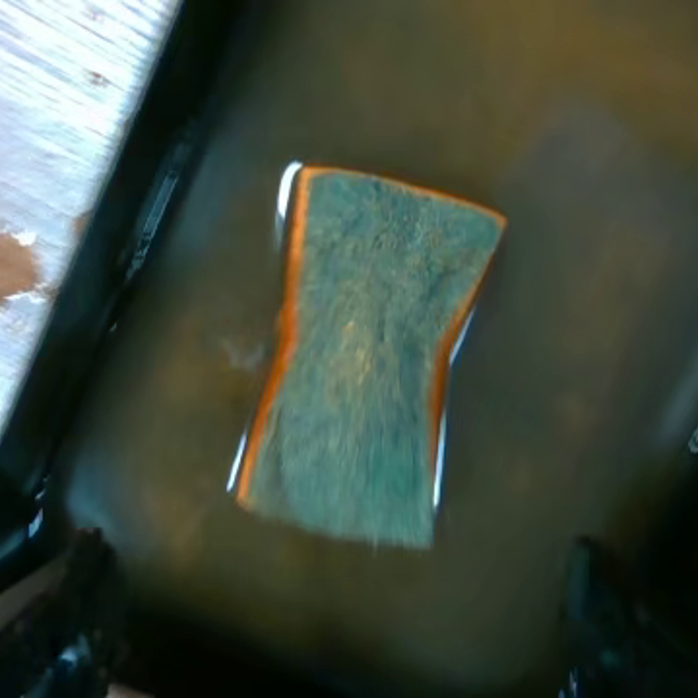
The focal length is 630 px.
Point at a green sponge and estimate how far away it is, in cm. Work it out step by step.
Pixel: (390, 245)
Edges: (324, 532), (403, 184)
Apparent size = sqrt((403 - 324)^2 + (532 - 184)^2) = 357 px
Real size: about 9.2 cm
Depth = focal length * real size / apparent size = 630 * 9.2 / 357 = 16.2 cm
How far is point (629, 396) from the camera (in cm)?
18.7
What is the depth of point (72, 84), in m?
0.175
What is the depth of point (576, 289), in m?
0.182
